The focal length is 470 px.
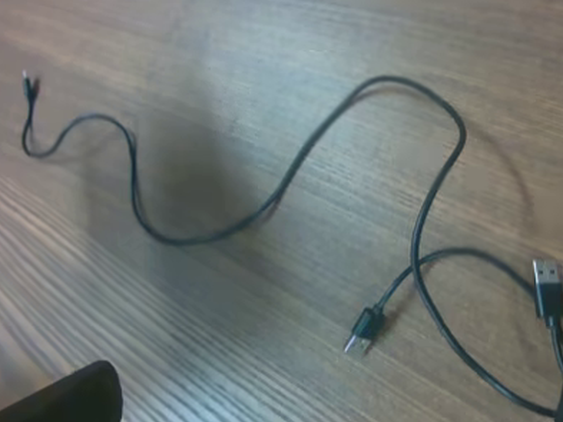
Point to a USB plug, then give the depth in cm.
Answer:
(547, 293), 21.9 cm

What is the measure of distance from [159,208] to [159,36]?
0.492 ft

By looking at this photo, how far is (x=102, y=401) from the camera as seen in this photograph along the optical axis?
9.3 cm

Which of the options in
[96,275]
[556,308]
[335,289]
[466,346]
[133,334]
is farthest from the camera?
[96,275]

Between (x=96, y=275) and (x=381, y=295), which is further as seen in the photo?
(x=96, y=275)

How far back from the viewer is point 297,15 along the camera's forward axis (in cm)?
33.9

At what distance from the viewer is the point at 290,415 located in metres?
0.284

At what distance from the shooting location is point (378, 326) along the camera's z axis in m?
0.263

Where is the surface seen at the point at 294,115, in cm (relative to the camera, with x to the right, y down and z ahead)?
(1.0, -6.6, 32.3)

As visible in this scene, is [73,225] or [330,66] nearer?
[330,66]

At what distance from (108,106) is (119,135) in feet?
0.110

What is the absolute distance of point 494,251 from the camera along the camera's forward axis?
0.782 ft

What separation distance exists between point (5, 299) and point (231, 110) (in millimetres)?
275

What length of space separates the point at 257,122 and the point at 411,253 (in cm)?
14.9

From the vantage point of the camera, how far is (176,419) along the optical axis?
0.327 m

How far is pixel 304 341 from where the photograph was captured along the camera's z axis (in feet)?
0.945

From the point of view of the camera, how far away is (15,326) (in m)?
0.433

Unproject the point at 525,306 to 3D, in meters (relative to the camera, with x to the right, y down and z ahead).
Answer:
(0.127, 0.050, 0.226)
